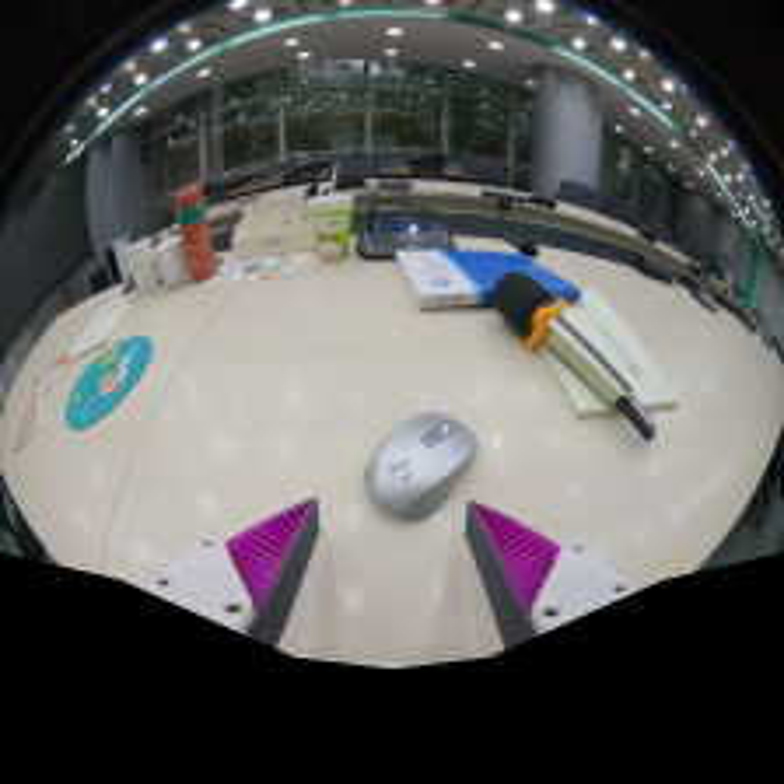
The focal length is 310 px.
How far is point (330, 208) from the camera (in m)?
0.466
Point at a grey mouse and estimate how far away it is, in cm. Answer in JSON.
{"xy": [414, 470], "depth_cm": 20.5}
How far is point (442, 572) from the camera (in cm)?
18.0
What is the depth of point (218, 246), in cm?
212.0
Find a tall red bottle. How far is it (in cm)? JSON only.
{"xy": [190, 208], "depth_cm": 43.6}
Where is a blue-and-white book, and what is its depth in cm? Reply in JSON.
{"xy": [439, 278], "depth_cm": 44.8}
